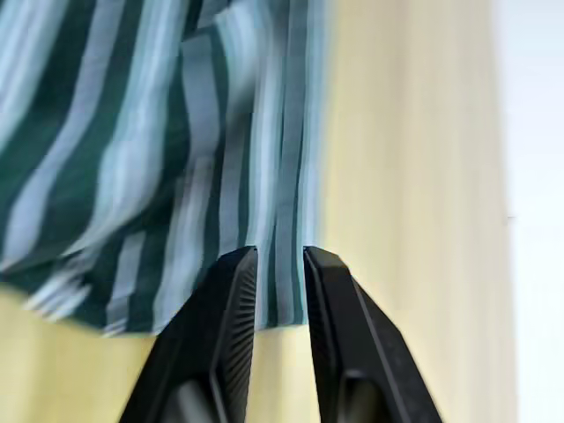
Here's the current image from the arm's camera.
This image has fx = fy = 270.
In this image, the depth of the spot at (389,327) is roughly 60 mm.
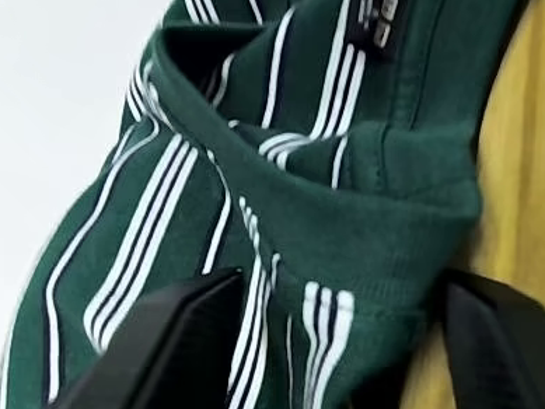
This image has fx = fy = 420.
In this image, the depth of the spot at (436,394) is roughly 87 mm.
